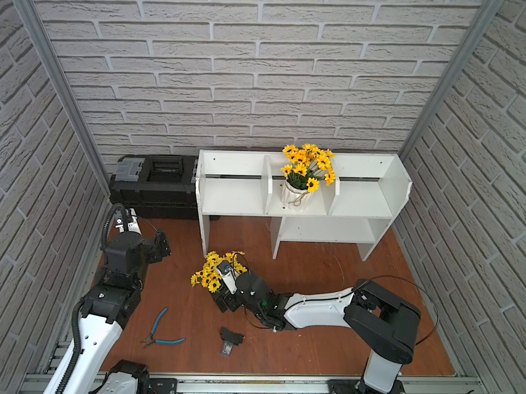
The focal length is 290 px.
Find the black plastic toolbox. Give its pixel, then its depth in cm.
(148, 186), 101.6 cm
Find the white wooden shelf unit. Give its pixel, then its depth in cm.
(367, 190), 90.2 cm
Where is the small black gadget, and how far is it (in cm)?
(230, 340), 83.5 cm
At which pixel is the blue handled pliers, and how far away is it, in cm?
(151, 340), 84.0 cm
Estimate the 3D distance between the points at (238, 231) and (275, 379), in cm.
51.5
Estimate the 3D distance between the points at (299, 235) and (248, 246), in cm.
20.8
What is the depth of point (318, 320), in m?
0.58
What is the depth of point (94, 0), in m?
0.74
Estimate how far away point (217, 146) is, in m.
1.11
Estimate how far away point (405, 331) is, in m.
0.48
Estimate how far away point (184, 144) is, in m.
1.11
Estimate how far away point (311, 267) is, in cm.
101.2
